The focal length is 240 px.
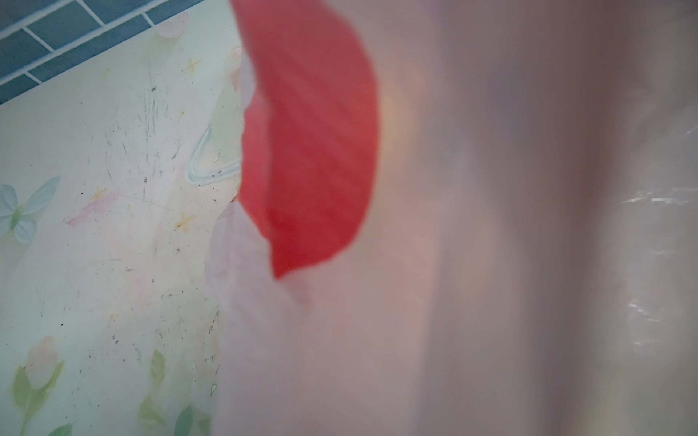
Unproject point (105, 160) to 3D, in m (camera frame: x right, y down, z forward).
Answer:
(-0.294, -0.086, 0.304)

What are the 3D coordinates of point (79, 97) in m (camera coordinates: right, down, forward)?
(-0.371, -0.182, 0.346)

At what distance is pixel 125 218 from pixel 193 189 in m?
0.085

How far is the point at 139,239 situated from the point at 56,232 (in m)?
0.116

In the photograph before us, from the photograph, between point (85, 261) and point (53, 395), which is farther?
point (85, 261)

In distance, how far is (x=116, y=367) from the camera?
0.747ft

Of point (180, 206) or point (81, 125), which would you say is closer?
point (180, 206)

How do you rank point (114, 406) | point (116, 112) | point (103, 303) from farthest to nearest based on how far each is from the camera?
point (116, 112)
point (103, 303)
point (114, 406)

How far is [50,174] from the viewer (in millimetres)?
313

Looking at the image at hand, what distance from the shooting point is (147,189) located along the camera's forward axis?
0.921ft

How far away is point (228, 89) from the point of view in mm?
303

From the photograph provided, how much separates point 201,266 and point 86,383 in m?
0.143

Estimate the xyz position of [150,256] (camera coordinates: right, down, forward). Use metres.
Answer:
(-0.199, 0.022, 0.255)

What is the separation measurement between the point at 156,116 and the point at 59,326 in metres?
0.243

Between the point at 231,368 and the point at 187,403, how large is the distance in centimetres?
4.1

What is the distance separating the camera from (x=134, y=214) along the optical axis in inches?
10.76

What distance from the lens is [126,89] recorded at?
1.099 ft

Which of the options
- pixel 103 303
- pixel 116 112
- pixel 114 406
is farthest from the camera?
pixel 116 112

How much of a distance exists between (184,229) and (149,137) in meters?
0.138

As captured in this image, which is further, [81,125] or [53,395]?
[81,125]

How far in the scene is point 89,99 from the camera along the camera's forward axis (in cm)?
34.1

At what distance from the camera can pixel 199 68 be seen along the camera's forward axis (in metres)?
0.323

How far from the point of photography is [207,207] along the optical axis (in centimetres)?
26.0
